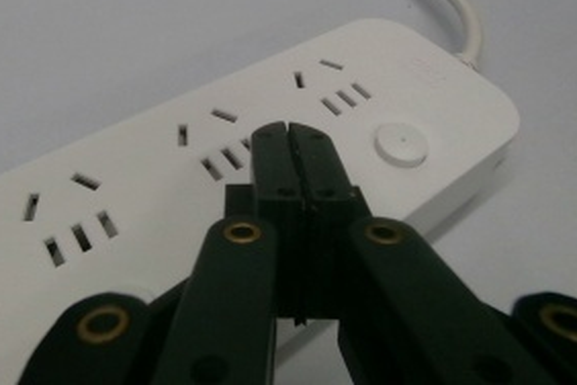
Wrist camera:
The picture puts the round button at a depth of 12 centimetres.
